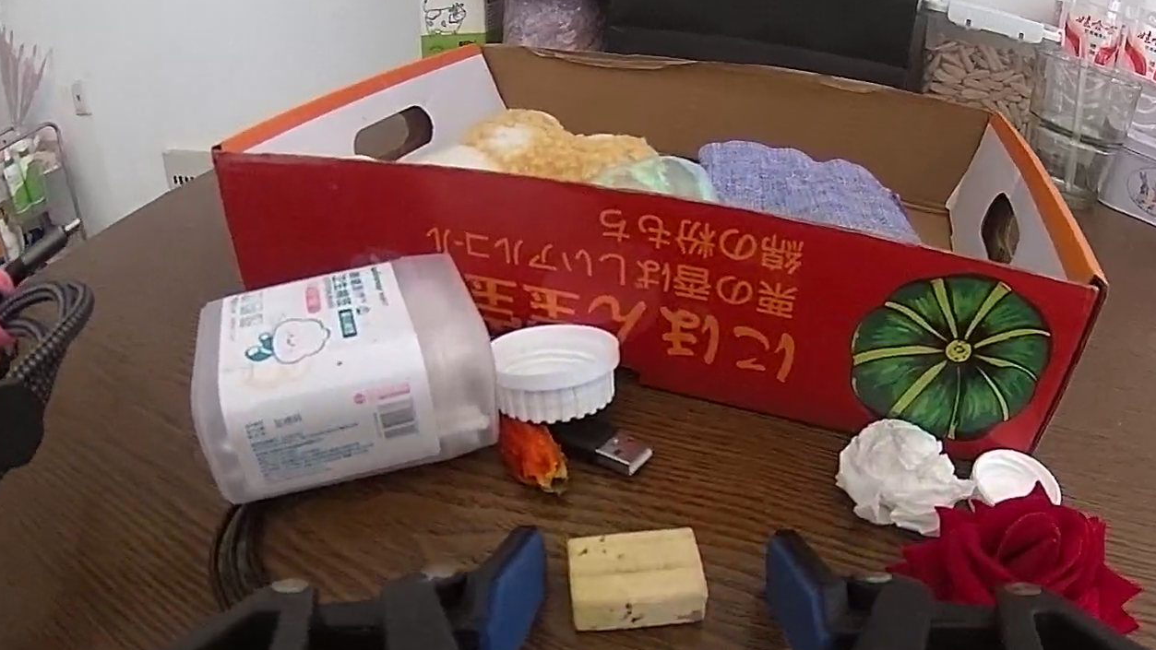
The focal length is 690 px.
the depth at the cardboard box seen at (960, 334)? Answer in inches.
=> 7.1 in
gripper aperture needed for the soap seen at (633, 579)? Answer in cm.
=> 3.1 cm
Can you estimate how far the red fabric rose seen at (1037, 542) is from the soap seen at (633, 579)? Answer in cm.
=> 9.4 cm
